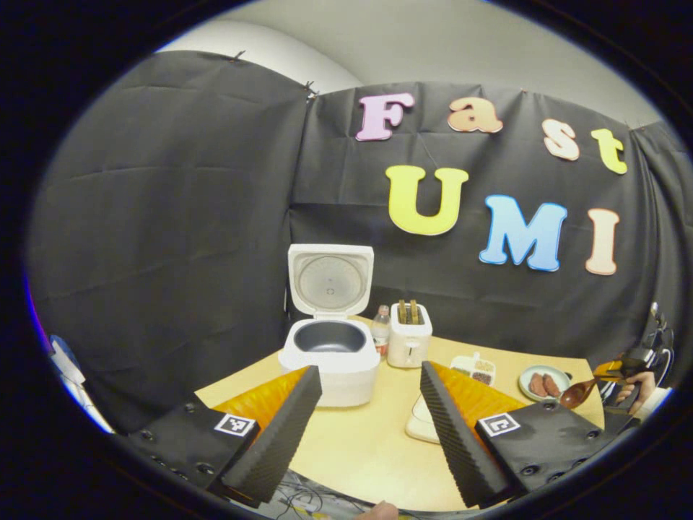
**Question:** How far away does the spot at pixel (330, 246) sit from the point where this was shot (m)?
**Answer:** I'd estimate 0.704 m.

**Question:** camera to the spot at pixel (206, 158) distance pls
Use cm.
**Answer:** I'd estimate 79.1 cm.

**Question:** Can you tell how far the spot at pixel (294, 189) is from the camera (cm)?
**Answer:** Estimated at 128.6 cm.

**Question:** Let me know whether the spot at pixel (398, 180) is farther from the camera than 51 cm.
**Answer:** Yes.

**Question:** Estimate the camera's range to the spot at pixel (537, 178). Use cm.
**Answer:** Close to 67.7 cm.

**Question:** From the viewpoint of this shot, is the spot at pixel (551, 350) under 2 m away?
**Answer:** Yes.

